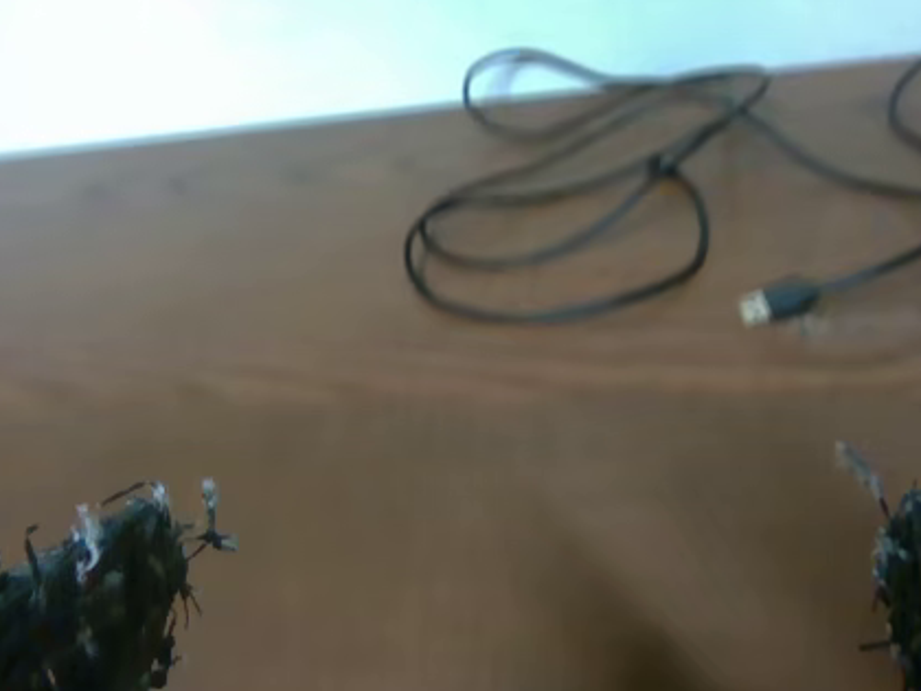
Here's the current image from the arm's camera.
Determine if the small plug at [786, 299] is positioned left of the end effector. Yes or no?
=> no
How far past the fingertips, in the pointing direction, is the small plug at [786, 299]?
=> About 0.225 m, forward only.
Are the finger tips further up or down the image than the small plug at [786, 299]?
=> In the image, the finger tips appear further down.
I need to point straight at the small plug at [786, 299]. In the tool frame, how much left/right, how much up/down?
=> Go 0.123 m to the right and 0.060 m down.
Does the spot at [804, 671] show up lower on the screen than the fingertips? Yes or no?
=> Yes.
